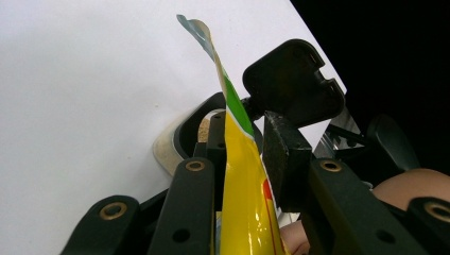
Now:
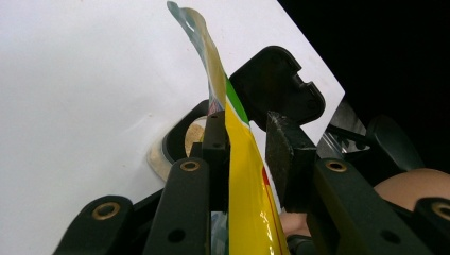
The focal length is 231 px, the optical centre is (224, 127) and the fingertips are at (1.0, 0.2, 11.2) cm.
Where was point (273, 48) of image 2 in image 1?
[296, 41]
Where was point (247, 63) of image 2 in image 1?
[266, 55]
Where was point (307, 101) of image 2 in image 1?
[325, 98]
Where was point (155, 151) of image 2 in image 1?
[162, 143]
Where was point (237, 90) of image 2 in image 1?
[250, 85]
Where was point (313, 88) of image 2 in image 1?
[335, 85]
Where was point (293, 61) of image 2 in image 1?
[317, 56]
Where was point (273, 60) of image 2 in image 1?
[295, 54]
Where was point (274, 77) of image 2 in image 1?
[293, 72]
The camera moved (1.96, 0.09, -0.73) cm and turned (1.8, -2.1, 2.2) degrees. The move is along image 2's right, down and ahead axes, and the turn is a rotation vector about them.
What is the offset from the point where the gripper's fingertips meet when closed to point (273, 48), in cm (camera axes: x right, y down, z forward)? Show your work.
Same point in image 1: (296, 41)
Lens distortion: small
Without the rotation = (296, 41) rotated by (-1.8, 2.1, -2.2) degrees = (301, 45)
Disparity in x = 301 - 273 = 28 px
Pixels from centre = 301 - 224 = 77 px
Depth = (focal length · move right - pixels from centre · move ahead) / disparity = (231 · 1.96 - 77 · (-0.73)) / 28 = (452.76 - (-56.21)) / 28 = 508.97 / 28 = 18.2 cm
Right of the camera = (x - centre x) · depth / focal length = (273 - 224) · 18.2 / 231 = 3.9 cm
Down from the camera = (y - centre y) · depth / focal length = (48 - 127) · 18.2 / 231 = -6.2 cm
Offset = (right, down, depth) - fingertips = (3.9, -6.2, 18.2) - (1.0, 0.2, 11.2) = (2.9, -6.4, 7.0) cm
Would the fingertips close on that exact spot? no
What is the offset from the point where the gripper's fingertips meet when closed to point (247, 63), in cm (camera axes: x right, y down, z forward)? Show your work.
Same point in image 1: (266, 55)
Lens distortion: small
Without the rotation = (266, 55) rotated by (-1.8, 2.1, -2.2) degrees = (272, 61)
Disparity in x = 272 - 247 = 25 px
Pixels from centre = 272 - 224 = 48 px
Depth = (focal length · move right - pixels from centre · move ahead) / disparity = (231 · 1.96 - 48 · (-0.73)) / 25 = (452.76 - (-35.04)) / 25 = 487.8 / 25 = 19.5 cm
Right of the camera = (x - centre x) · depth / focal length = (247 - 224) · 19.5 / 231 = 1.9 cm
Down from the camera = (y - centre y) · depth / focal length = (63 - 127) · 19.5 / 231 = -5.4 cm
Offset = (right, down, depth) - fingertips = (1.9, -5.4, 19.5) - (1.0, 0.2, 11.2) = (0.9, -5.6, 8.3) cm
Would the fingertips close on that exact spot? no
